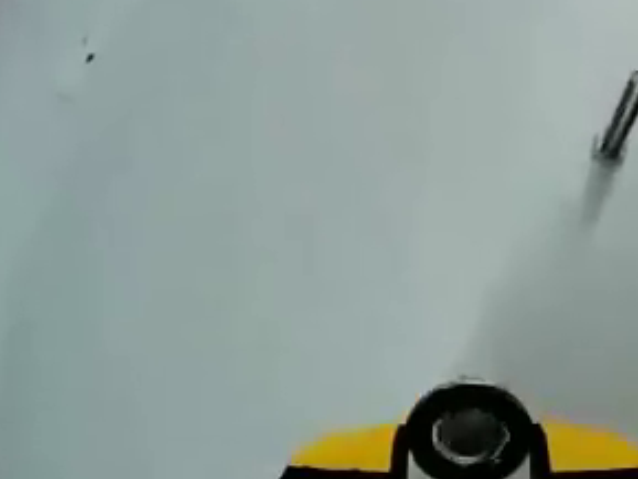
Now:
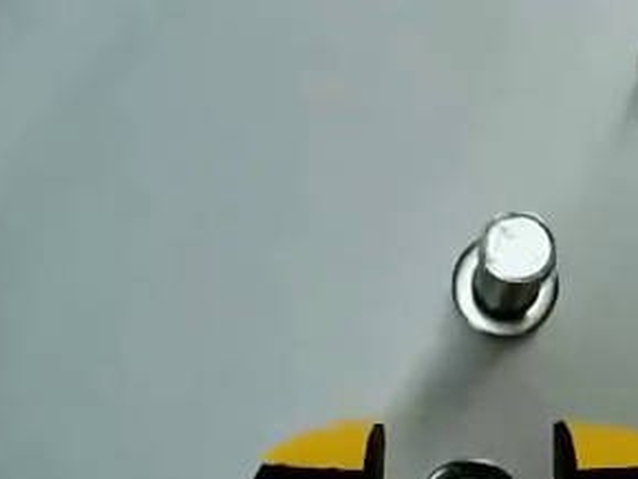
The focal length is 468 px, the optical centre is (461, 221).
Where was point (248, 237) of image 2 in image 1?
[245, 376]
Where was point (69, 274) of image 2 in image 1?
[91, 410]
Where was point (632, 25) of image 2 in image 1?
[582, 108]
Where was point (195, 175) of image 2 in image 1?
[185, 317]
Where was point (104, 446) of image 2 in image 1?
out of view
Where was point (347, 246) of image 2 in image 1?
[334, 379]
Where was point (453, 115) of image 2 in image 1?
[412, 242]
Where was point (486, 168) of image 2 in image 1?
[449, 294]
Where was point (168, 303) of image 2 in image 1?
[187, 436]
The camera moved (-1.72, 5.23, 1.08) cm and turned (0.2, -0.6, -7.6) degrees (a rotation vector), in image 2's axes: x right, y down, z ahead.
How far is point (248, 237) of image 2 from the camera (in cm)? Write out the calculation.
Same point in image 1: (245, 376)
Lens distortion: too large to triangulate
Depth ≈ 18.3 cm
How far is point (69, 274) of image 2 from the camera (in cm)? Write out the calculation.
Same point in image 1: (91, 410)
Lens distortion: too large to triangulate
Depth ≈ 18.0 cm
